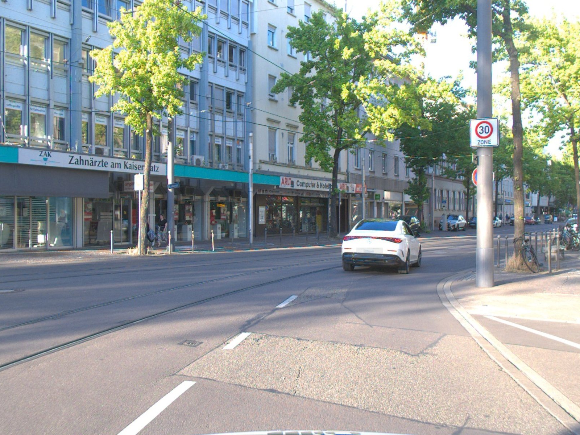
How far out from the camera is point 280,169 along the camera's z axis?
138ft

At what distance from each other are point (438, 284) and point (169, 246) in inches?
611

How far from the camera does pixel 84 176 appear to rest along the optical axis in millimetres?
24702

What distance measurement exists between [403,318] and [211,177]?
77.6 feet

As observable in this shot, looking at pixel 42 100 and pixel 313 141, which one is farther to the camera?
pixel 313 141

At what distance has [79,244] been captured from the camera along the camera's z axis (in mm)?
26949

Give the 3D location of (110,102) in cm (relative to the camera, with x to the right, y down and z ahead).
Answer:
(-898, -551, 2920)

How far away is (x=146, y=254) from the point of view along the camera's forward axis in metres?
24.8

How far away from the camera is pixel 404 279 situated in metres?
14.6

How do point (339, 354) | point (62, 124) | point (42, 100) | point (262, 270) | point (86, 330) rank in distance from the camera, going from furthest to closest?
point (62, 124)
point (42, 100)
point (262, 270)
point (86, 330)
point (339, 354)

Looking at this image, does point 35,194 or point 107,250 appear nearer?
point 35,194

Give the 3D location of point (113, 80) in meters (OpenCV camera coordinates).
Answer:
(-6.97, -5.16, 23.02)

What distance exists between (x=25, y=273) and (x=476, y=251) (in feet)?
60.1

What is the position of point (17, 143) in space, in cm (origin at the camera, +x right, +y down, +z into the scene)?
(-1161, -302, 2484)

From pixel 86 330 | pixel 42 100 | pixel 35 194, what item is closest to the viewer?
pixel 86 330

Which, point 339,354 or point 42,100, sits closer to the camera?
point 339,354

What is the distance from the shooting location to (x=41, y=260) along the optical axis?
21.2 metres

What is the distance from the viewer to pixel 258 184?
38684 millimetres

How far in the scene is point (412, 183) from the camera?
5597 centimetres

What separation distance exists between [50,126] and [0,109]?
7.96ft

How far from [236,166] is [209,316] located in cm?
2972

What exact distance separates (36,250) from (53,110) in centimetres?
613

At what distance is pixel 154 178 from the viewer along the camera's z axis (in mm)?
30706
